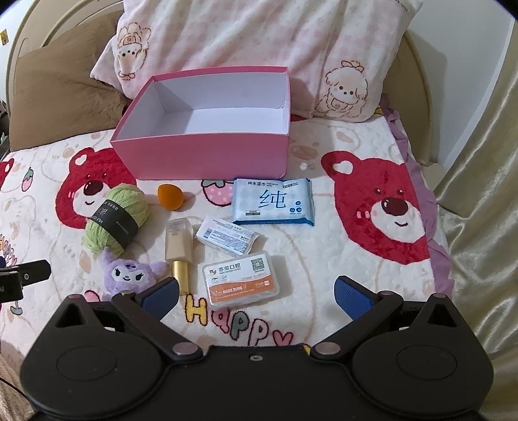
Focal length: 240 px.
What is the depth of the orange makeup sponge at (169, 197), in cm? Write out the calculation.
True size ~ 4.2 cm
Endpoints: (164, 208), (176, 185)
Size in pixels = sqrt((176 - 164)**2 + (208 - 185)**2) = 26 px
Depth = focal length * true size / size in pixels = 240 * 4.2 / 26 = 38.8 cm
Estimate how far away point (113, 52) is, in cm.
38.0
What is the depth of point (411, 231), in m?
0.344
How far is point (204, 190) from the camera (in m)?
0.404
